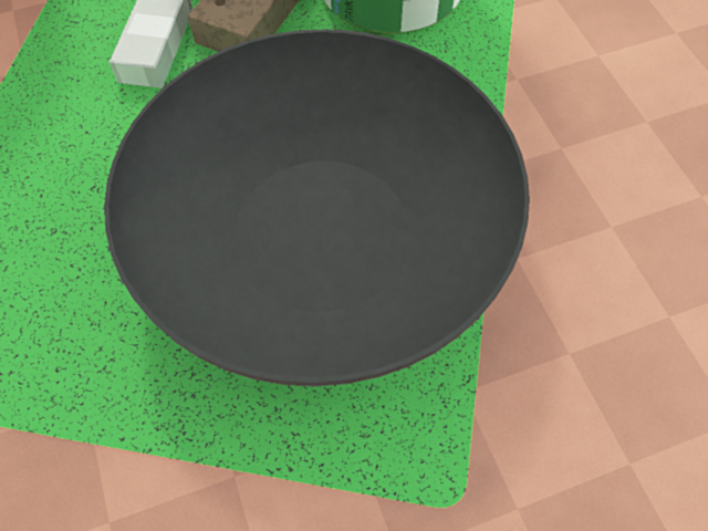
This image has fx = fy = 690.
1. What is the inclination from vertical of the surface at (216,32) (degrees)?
1
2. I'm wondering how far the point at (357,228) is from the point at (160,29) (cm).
13.8
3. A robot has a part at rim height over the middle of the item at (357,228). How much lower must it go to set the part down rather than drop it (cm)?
3.6
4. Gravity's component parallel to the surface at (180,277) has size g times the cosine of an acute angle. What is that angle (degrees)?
55
